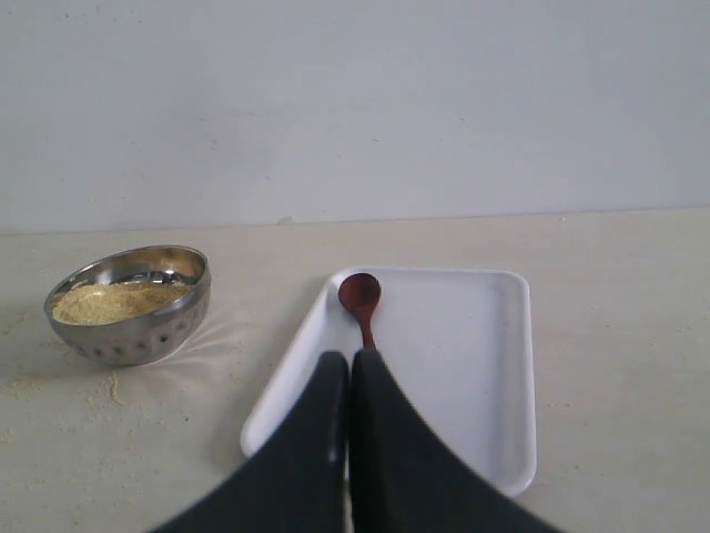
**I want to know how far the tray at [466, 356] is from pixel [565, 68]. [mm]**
335 millimetres

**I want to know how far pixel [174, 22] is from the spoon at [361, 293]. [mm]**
378 millimetres

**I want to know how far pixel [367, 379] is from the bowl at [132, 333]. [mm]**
385 millimetres

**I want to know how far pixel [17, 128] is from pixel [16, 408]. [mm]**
432 millimetres

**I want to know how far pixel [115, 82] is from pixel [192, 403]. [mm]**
434 millimetres

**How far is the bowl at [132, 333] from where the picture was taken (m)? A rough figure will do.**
0.44 metres

